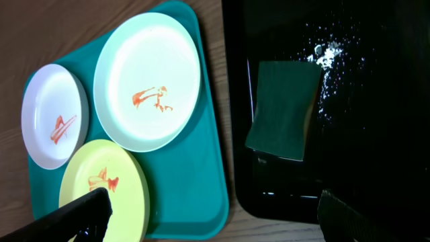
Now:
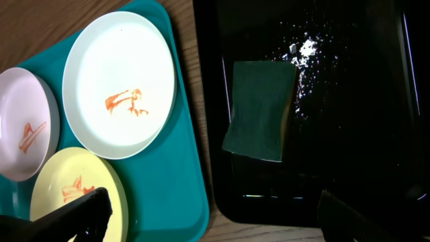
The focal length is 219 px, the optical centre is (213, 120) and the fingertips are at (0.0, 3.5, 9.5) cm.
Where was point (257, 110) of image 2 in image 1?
[280, 109]
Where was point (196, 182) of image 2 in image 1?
[217, 178]
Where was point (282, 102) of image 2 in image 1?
[306, 102]
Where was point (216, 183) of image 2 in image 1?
[237, 179]
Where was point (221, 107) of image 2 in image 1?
[245, 105]
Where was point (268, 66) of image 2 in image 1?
[293, 67]
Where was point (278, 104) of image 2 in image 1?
[302, 104]
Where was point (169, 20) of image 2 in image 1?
[197, 21]
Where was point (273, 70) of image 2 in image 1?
[298, 71]
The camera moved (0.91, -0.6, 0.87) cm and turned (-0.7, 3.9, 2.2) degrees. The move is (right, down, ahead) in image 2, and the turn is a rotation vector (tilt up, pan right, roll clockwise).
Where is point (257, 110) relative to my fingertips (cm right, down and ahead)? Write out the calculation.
Same point in image 1: (280, 109)
Lens distortion: small
Corrected for the turn = (280, 109) rotated by (0.7, -3.9, -2.2) degrees = (264, 104)
Disparity in x = 264 - 257 = 7 px, too small to triangulate
Depth ~ 20.2 cm
Right of the camera = (x - centre x) * depth / focal length = (257 - 213) * 20.2 / 219 = 4.1 cm
Down from the camera = (y - centre y) * depth / focal length = (110 - 120) * 20.2 / 219 = -0.9 cm
Offset = (right, down, depth) - fingertips = (4.1, -0.9, 20.2) - (0.0, 3.5, 9.5) = (4.1, -4.4, 10.7) cm
Between the fingers? no
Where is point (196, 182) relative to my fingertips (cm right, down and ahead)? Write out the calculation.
Same point in image 1: (217, 178)
Lens distortion: small
Corrected for the turn = (217, 178) rotated by (0.7, -3.9, -2.2) degrees = (204, 175)
Disparity in x = 204 - 196 = 8 px, too small to triangulate
Depth ~ 25.5 cm
Right of the camera = (x - centre x) * depth / focal length = (196 - 213) * 25.5 / 219 = -2.0 cm
Down from the camera = (y - centre y) * depth / focal length = (182 - 120) * 25.5 / 219 = 7.2 cm
Offset = (right, down, depth) - fingertips = (-2.0, 7.2, 25.5) - (0.0, 3.5, 9.5) = (-2.0, 3.7, 16.0) cm
Between the fingers? no
